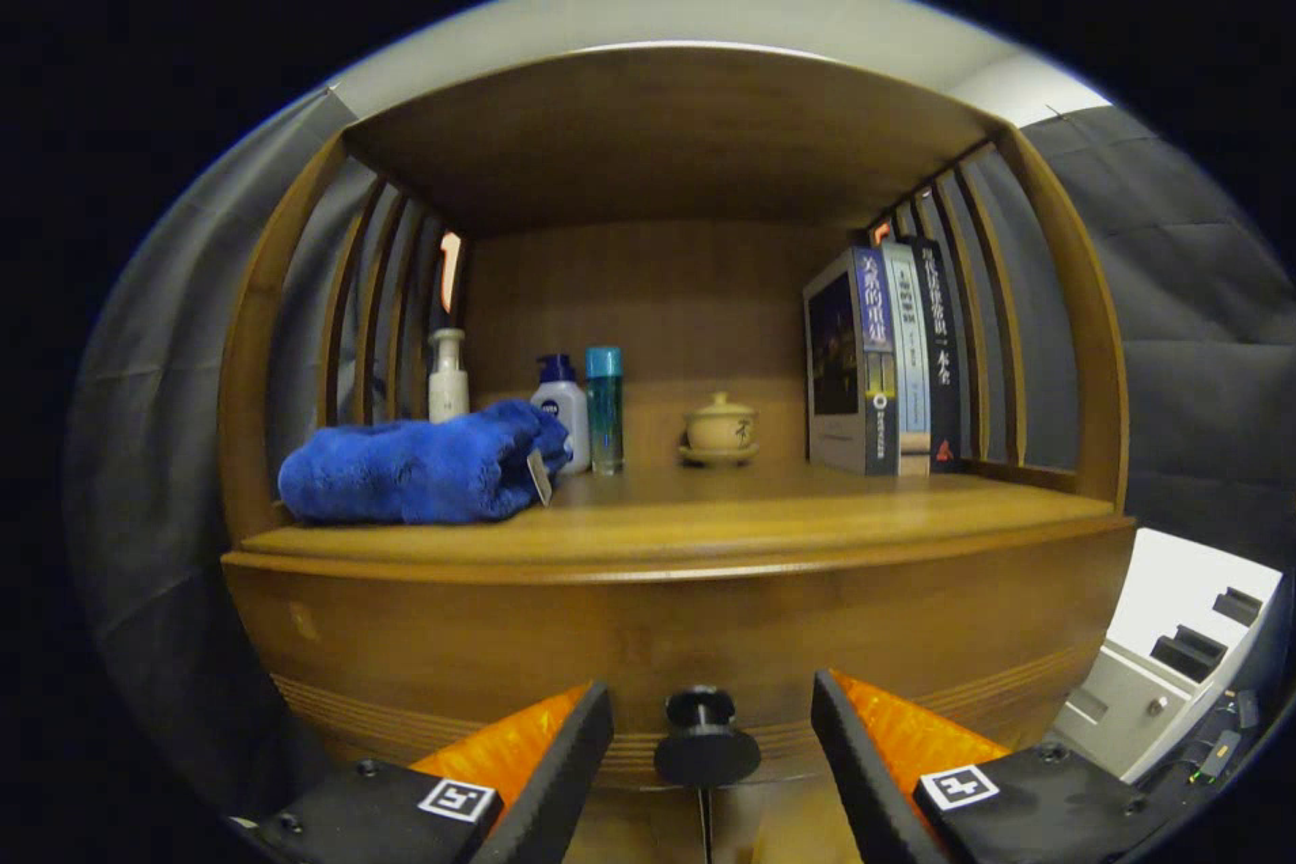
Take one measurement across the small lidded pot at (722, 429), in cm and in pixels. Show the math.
Real span: about 7.6 cm
Edges: (684, 429), (756, 429)
Apparent span = 756 - 684 = 72 px
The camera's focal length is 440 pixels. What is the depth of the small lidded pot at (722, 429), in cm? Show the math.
Depth = focal length * real span / apparent span = 440 * 7.6 / 72 = 46.4 cm
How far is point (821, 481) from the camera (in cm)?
33.4
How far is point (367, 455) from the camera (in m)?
0.191
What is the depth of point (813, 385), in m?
0.488
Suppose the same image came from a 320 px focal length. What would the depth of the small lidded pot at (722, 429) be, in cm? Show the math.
Depth = focal length * real span / apparent span = 320 * 7.6 / 72 = 33.8 cm
